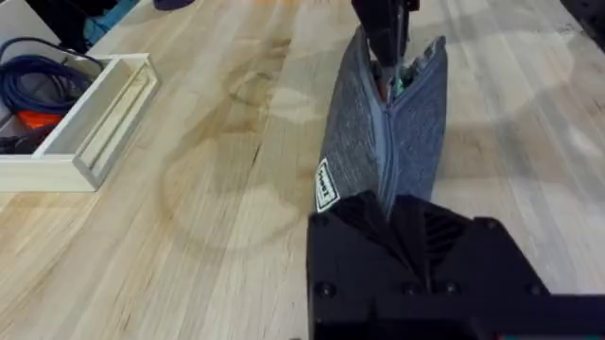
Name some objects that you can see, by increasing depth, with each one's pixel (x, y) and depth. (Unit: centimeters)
- white wooden box: [79, 153]; 32.1 cm
- orange object: [33, 120]; 34.4 cm
- blue cable: [69, 83]; 39.6 cm

